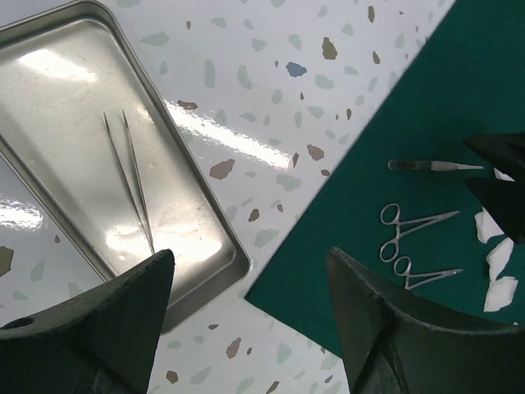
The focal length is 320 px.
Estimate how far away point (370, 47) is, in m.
0.295
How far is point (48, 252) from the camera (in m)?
0.206
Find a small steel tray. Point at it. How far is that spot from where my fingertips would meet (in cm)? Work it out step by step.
Where the fingertips would meet: pixel (250, 252), depth ≈ 14.8 cm
Small steel tray: pixel (70, 67), depth ≈ 19.2 cm
Forward = object depth − fingertip depth = 19.2 − 14.8 = 4.4 cm
Right of the fingertips ≈ -11.2 cm
Down from the fingertips ≈ -10.5 cm
Total distance = √(forward² + right² + down²) = √(4.4² + (-11.2)² + (-10.5)²) = 16.0 cm
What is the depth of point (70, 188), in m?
0.205
